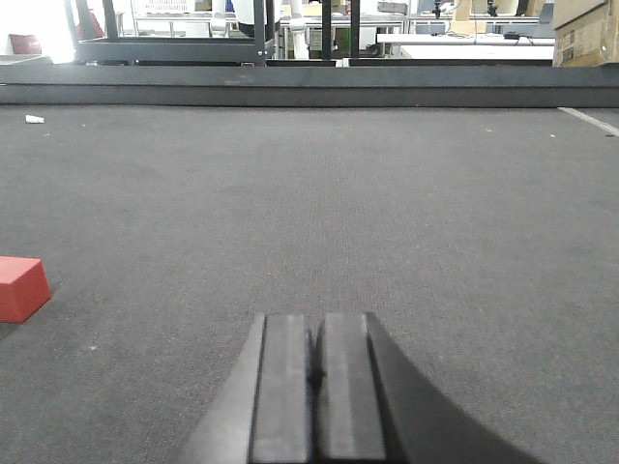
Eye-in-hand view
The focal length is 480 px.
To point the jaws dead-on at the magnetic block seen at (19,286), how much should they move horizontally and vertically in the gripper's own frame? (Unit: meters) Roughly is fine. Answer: 0.21 m to the left, 0.10 m down
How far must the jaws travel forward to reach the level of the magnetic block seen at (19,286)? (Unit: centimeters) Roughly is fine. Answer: 20 cm
